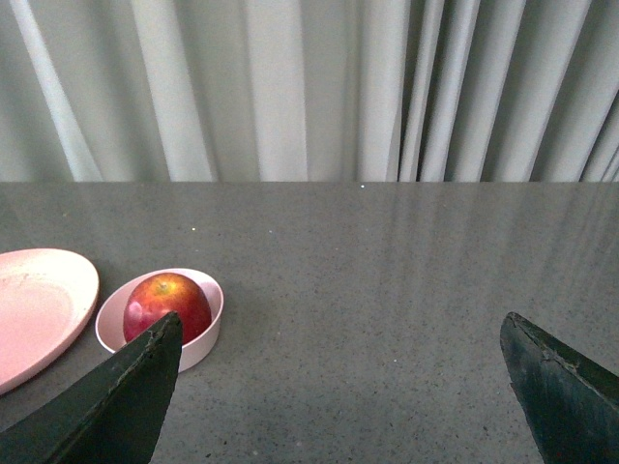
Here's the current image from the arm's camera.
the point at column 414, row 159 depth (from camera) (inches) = 27.3
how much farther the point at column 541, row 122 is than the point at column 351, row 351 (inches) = 9.6
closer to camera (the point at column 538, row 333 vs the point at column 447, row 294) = point at column 538, row 333
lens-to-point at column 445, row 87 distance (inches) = 23.9
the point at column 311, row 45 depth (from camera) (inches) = 23.4
